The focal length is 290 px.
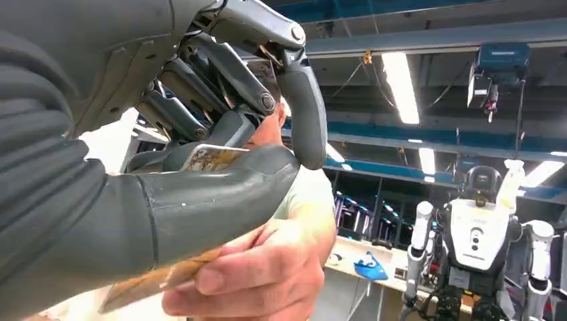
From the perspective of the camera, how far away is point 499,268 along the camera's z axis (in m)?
1.693

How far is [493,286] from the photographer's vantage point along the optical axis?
1694 millimetres

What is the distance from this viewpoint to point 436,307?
1.834 metres

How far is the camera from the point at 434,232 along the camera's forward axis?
204.6 centimetres

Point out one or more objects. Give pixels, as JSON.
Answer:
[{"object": "thin card", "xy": [201, 158]}]
